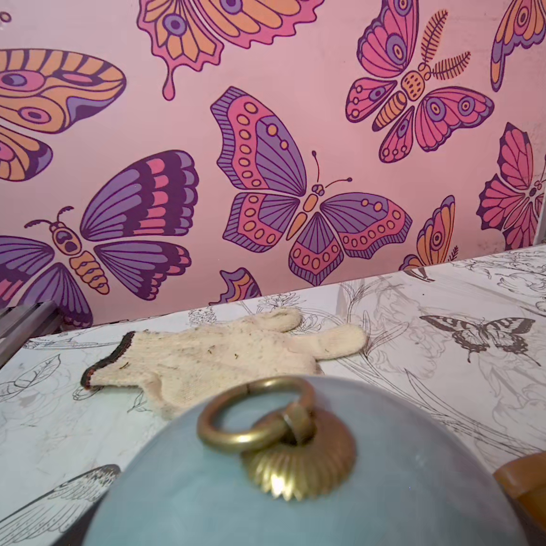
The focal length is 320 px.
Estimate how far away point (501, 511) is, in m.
0.066
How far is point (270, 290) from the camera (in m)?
0.448
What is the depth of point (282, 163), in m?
0.395
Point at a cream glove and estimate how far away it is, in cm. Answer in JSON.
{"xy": [224, 356], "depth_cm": 24.8}
